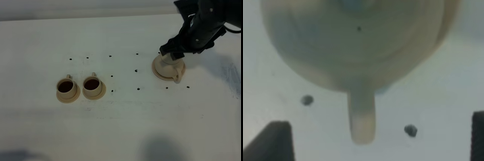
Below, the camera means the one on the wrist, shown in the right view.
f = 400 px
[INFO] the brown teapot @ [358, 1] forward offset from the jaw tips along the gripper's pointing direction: 11.4 centimetres
